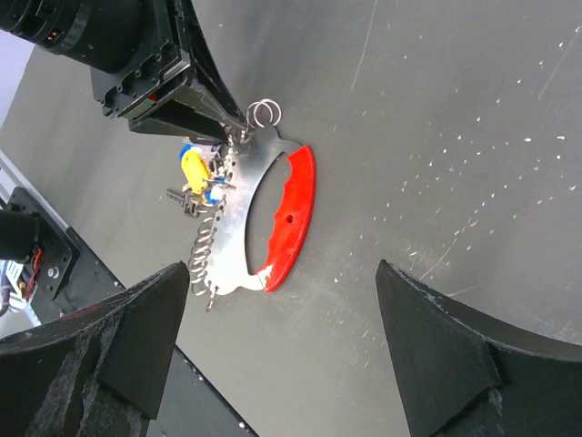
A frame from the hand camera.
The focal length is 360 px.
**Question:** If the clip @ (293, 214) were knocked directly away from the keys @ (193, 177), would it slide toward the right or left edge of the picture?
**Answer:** right

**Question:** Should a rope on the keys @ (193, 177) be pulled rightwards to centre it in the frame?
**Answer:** yes

